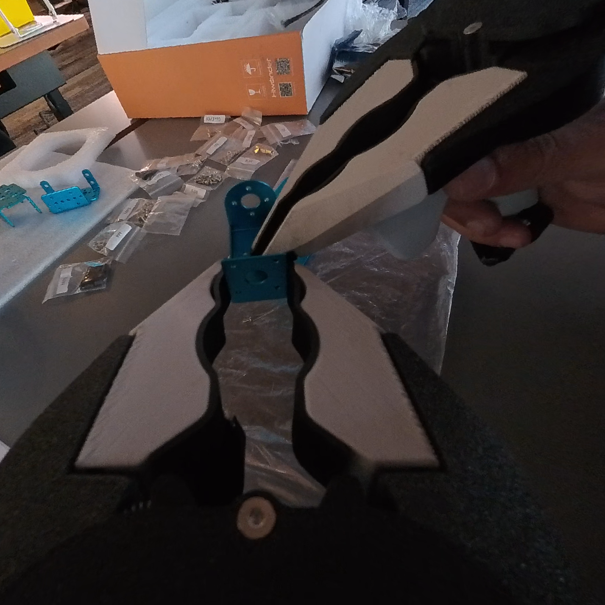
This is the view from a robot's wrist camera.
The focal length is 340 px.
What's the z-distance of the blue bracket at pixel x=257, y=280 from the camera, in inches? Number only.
5.1
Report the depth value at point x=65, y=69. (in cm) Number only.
300.6
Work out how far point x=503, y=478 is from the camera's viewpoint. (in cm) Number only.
6.6
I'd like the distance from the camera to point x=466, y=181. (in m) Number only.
0.138
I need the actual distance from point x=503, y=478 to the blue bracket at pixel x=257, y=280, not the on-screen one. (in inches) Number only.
3.6
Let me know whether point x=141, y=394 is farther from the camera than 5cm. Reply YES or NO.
YES
